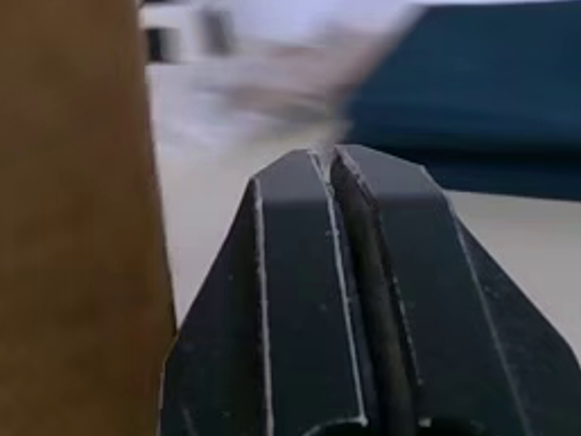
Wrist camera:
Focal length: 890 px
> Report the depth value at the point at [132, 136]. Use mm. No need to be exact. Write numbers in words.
eighty millimetres
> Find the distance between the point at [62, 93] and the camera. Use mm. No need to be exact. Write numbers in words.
seventy-seven millimetres
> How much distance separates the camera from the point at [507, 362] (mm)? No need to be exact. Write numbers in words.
sixty-five millimetres
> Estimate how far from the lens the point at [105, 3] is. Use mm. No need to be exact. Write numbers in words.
seventy-seven millimetres
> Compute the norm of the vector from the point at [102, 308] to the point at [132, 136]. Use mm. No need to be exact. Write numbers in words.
sixteen millimetres
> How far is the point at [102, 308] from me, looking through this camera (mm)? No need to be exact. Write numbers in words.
eighty-three millimetres
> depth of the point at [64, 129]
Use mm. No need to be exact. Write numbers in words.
seventy-eight millimetres
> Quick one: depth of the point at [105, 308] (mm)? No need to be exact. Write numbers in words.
eighty-three millimetres
